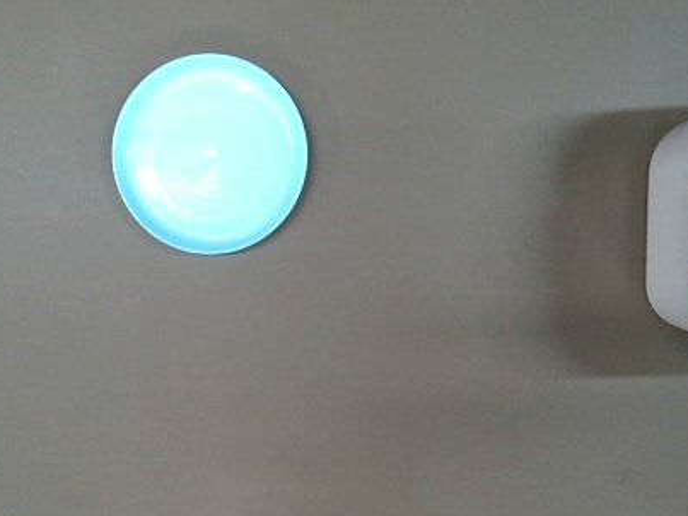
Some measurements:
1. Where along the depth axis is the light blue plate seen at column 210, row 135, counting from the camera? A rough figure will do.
roughly 63cm
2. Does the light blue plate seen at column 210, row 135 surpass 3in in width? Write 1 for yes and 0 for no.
1
